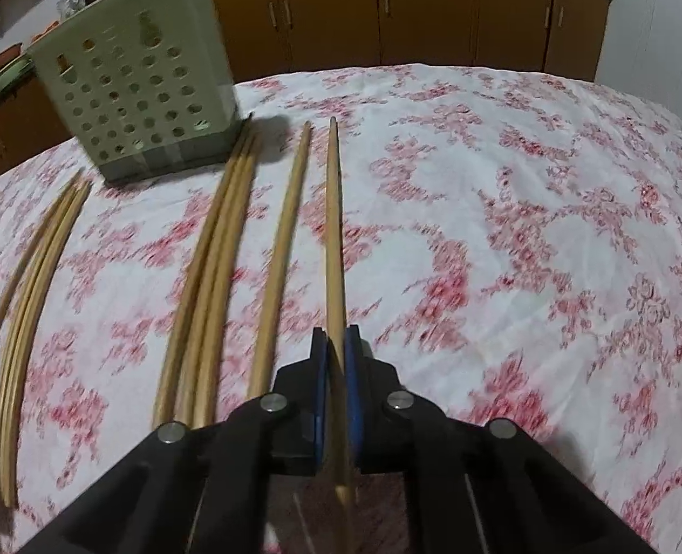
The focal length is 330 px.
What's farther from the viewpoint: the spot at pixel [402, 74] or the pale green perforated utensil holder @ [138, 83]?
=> The spot at pixel [402, 74]
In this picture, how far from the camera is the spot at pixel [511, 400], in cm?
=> 11.3 cm
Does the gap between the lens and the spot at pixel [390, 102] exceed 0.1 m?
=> Yes
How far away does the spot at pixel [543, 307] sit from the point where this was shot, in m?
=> 0.133 m
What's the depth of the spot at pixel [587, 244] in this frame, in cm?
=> 15.0 cm
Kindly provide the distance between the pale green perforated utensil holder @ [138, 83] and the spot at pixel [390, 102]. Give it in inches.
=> 7.8 in
